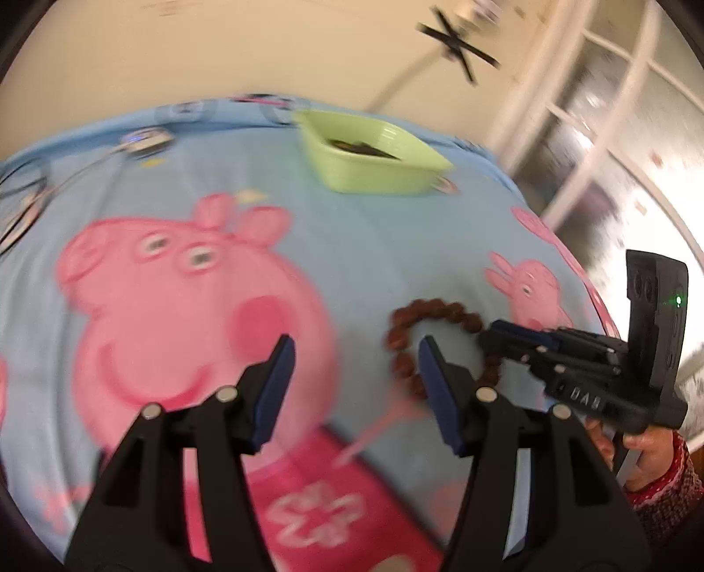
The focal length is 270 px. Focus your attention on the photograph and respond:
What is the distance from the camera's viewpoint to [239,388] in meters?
0.080

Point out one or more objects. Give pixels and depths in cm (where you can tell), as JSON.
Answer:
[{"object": "green tub", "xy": [374, 170], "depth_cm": 26.0}, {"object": "brown bead bracelet", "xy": [434, 313]}, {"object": "blue bedsheet", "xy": [374, 238], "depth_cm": 24.7}]

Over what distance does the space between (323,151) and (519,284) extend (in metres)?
0.260

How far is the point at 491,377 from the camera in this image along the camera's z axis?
0.173 meters

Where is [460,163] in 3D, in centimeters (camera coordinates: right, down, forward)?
(21.6, -23.8, 49.5)

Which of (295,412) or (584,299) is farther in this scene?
(584,299)

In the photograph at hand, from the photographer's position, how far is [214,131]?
31.3 centimetres

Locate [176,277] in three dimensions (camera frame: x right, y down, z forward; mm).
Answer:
(-124, -1, 159)

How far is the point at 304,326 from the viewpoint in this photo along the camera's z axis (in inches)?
6.62

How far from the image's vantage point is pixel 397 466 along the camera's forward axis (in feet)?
0.410

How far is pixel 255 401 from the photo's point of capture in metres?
0.073

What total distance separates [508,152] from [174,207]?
0.767 meters

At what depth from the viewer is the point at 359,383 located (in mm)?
154

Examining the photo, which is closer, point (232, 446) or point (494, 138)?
point (232, 446)

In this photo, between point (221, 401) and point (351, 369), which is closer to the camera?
point (221, 401)

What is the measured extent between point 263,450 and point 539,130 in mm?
818

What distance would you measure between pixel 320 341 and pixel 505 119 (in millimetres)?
724

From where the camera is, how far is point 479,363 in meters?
0.188
